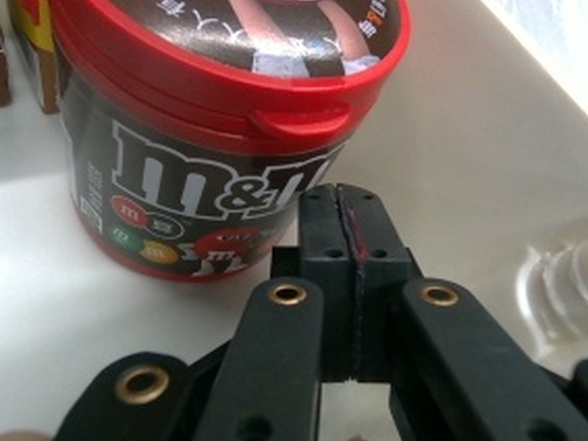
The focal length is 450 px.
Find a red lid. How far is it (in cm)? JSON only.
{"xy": [246, 36], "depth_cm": 6.6}
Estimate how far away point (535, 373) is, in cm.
5.2
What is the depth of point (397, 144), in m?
0.113
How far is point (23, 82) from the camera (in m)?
0.136
